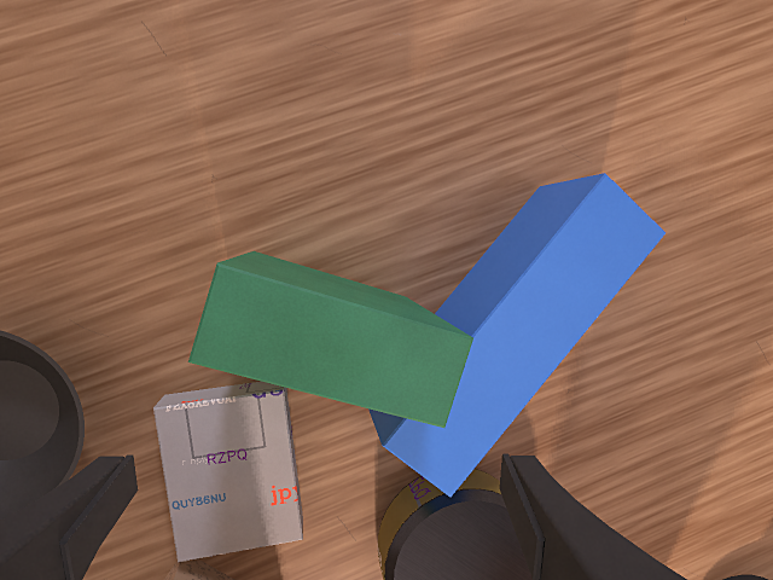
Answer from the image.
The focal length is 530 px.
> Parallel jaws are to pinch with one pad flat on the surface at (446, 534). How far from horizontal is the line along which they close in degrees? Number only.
90
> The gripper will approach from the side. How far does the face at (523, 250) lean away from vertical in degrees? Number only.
0
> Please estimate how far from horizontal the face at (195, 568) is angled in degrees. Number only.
90
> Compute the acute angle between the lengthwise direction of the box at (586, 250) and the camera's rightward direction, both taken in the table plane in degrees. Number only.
50
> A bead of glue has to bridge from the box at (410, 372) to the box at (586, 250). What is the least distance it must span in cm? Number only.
0.7
